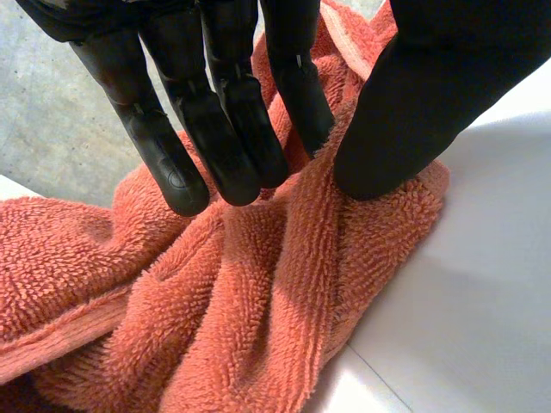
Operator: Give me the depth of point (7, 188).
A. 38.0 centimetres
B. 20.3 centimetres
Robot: A.
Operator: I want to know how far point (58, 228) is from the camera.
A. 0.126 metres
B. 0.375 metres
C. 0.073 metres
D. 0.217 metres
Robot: A.
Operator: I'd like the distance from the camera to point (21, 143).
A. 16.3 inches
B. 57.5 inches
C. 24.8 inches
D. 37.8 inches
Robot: A.
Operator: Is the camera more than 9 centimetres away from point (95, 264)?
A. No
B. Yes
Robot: B.
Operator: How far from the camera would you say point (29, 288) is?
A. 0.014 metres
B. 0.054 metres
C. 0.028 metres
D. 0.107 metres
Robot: D.
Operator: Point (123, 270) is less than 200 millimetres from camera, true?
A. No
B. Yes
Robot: B.
